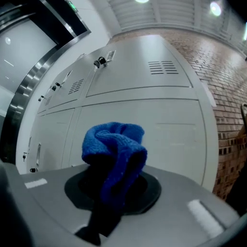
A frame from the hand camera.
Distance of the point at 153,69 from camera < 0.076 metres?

No.

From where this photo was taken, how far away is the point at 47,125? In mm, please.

Looks like 213 millimetres.

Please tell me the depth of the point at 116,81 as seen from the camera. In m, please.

The point at 116,81 sits about 0.169 metres away.

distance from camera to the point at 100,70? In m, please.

Around 0.212 metres.

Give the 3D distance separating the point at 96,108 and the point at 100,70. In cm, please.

I get 16.2 centimetres.

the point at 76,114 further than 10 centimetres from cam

Yes.

